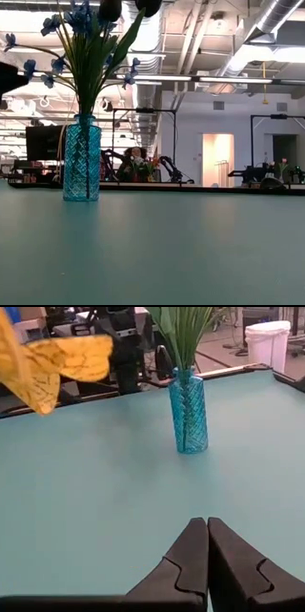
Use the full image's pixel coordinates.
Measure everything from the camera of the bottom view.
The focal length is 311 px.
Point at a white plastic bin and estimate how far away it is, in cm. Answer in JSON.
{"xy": [267, 342], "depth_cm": 313.6}
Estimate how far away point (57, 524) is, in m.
0.393
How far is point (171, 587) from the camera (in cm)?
6.1
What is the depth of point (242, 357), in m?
4.033
